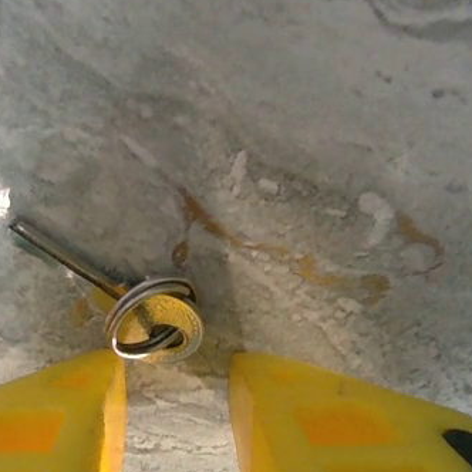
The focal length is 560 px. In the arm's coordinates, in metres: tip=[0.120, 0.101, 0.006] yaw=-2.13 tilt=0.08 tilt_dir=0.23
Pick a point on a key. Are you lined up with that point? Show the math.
Key: at (67, 255)
Where the gripper would land: (181, 372)
Offset right in the picture ≈ -0.016 m
Offset up in the picture ≈ 0.024 m
Picture right, in the arm's axes = (cos(yaw), sin(yaw)) = (cos(-2.13), sin(-2.13)) = (-0.531, -0.848)
Picture up, in the arm's axes = (-sin(yaw), cos(yaw)) = (0.848, -0.531)
Move = offset right × picture right + offset up × picture up = -0.016 × (-0.531, -0.848) + 0.024 × (0.848, -0.531) = (0.029, 0.001) m
New position = tip + move = (0.120, 0.101) + (0.029, 0.001) = (0.149, 0.102) m
Length of the move = √(0.029² + 0.001²) = 0.029 m
Lined up (within 0.02 m)? 0.029 ≥ 0.02, so no
